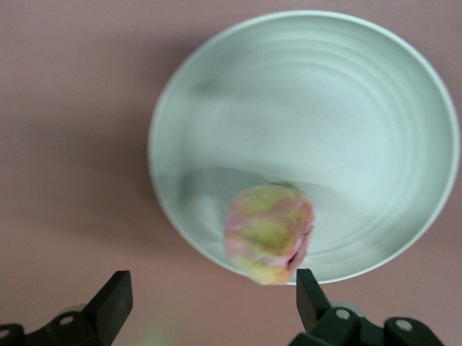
the yellow-green fruit at (268, 232) span across ... 6.2 cm.
estimated depth of the yellow-green fruit at (268, 232) ... 18.9 cm.
